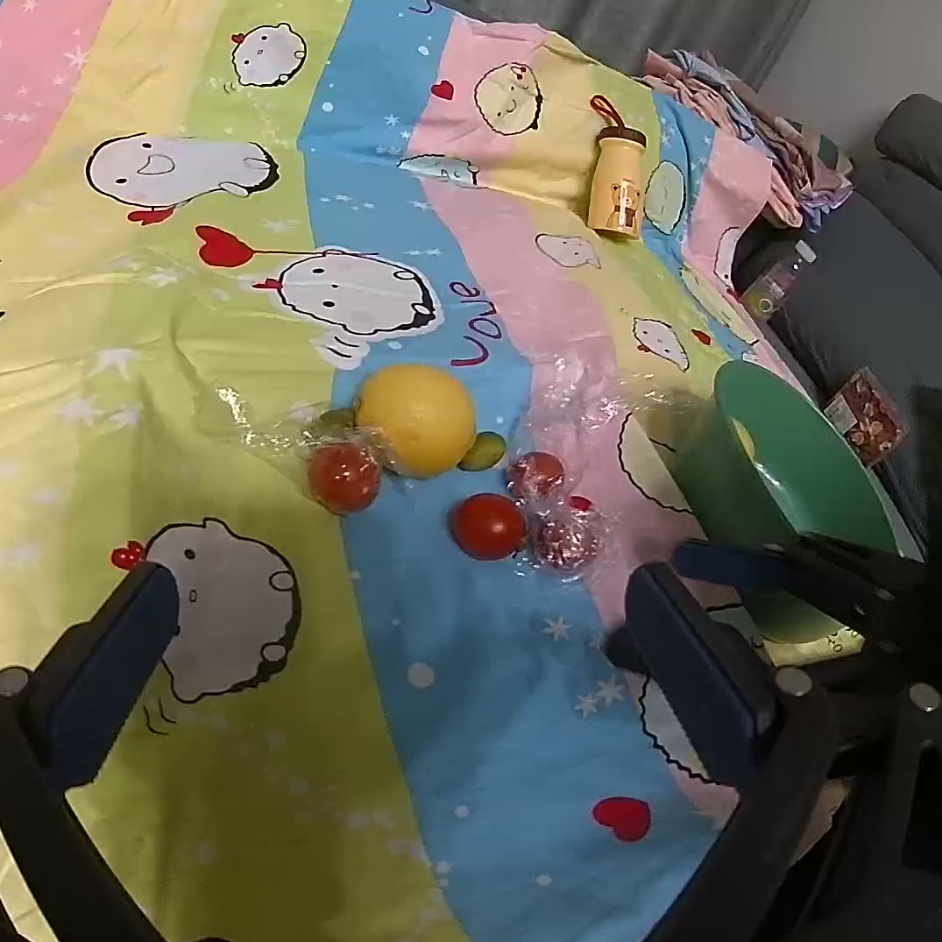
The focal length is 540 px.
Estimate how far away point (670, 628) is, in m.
0.086
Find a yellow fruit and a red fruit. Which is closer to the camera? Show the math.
Yellow fruit: at (418, 407), depth ≈ 24.2 cm
Red fruit: at (535, 475), depth ≈ 26.9 cm
Depths: 24.2 < 26.9
Answer: yellow fruit
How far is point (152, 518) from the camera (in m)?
0.179
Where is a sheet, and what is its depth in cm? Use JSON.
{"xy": [166, 170], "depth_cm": 37.2}
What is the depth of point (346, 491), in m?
0.223
